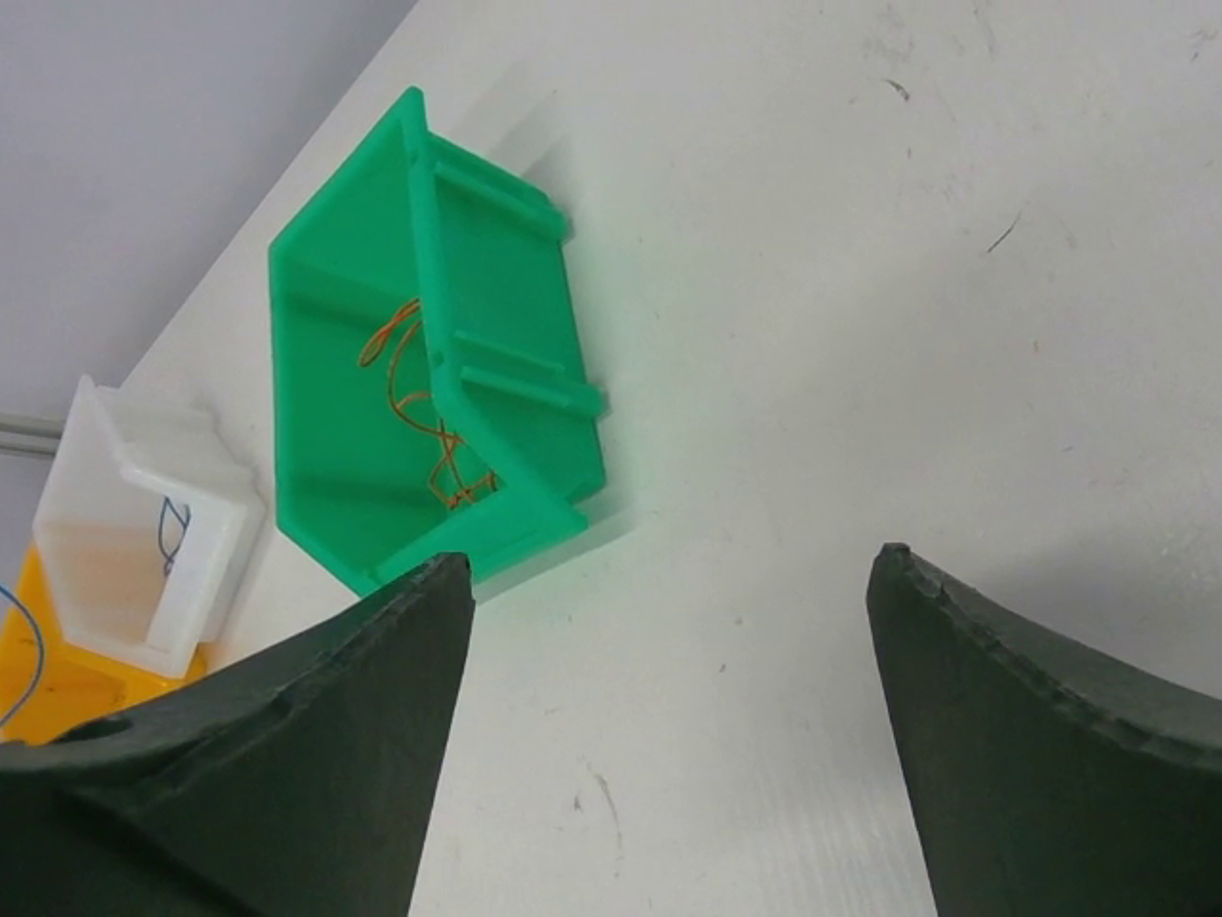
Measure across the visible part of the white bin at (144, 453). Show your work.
Physical size ≈ 17.6 cm
Opposite edges: (103, 654), (184, 407)
Apparent size = sqrt((184 - 103)^2 + (654 - 407)^2) = 260 px
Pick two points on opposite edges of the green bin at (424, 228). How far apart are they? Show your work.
Physical size ≈ 13.7 cm
Opposite edges: (273, 344), (577, 335)
Apparent size = sqrt((577 - 273)^2 + (344 - 335)^2) = 304 px
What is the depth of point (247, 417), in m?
0.569
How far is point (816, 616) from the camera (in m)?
0.264
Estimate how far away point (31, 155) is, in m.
0.565
